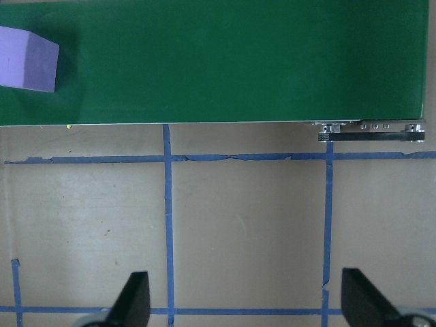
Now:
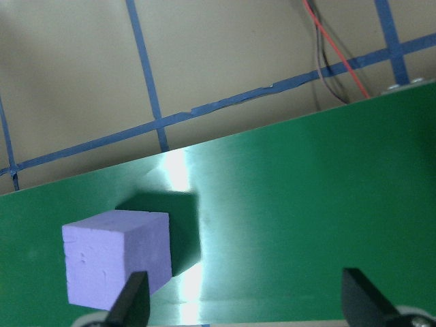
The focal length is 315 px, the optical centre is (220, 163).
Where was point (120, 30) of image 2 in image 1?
out of view
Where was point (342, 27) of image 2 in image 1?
out of view
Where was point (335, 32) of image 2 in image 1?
out of view
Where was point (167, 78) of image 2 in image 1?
out of view
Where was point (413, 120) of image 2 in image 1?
[334, 13]
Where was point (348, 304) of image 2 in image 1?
on the gripper
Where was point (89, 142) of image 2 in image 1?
out of view
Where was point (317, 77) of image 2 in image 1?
out of view
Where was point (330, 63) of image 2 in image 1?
out of view
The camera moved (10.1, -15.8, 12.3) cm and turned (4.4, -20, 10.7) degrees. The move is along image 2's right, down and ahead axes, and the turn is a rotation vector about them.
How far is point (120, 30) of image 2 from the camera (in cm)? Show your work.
In image 1: out of view, so can't triangulate
Depth by eye: about 35.6 cm
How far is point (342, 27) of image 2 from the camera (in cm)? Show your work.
In image 1: out of view, so can't triangulate
Depth by eye: about 27.5 cm
